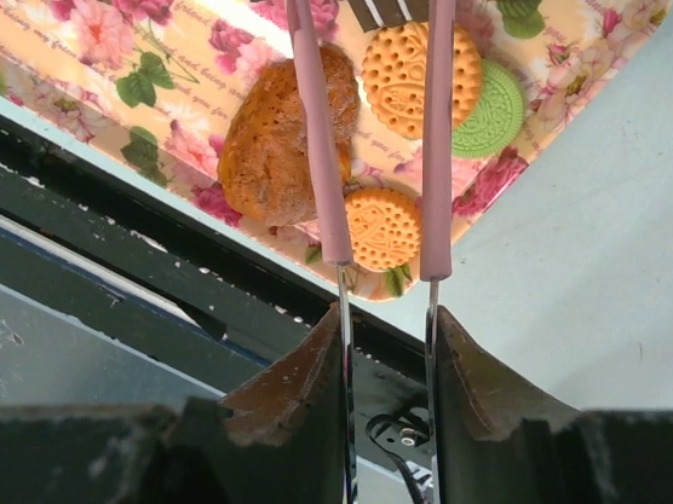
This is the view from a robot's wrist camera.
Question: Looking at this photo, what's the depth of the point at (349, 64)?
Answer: Relative to the camera, the point at (349, 64) sits at a depth of 9 inches.

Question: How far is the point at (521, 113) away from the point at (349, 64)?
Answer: The 3D distance between the point at (521, 113) and the point at (349, 64) comes to 3 inches.

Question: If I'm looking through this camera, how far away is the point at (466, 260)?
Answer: The point at (466, 260) appears at a camera distance of 11 inches.

